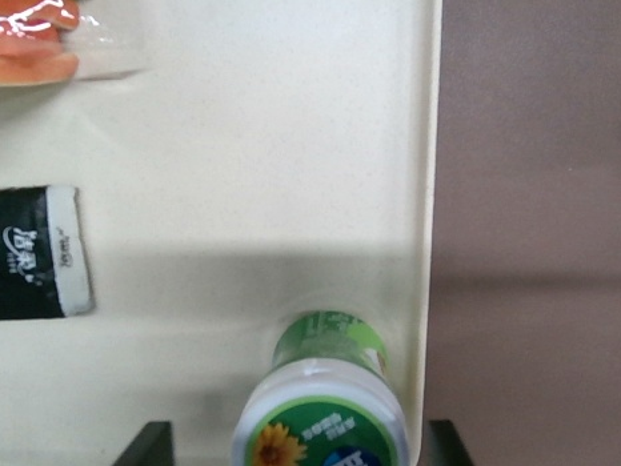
Q1. is the point at <365, 380> more distant from the lens than the point at <257, 296>
Reply YES or NO.
A1. NO

Q2. How far off is the point at <241, 365> from whoever took this picture?
A2. 23.4 cm

Q3. Between the point at <257, 296> and the point at <619, 69>, what's the distance?
A3. 17.9 cm

Q4. What is the distance between the camera and the point at <619, 69>?
A4. 20.6 cm

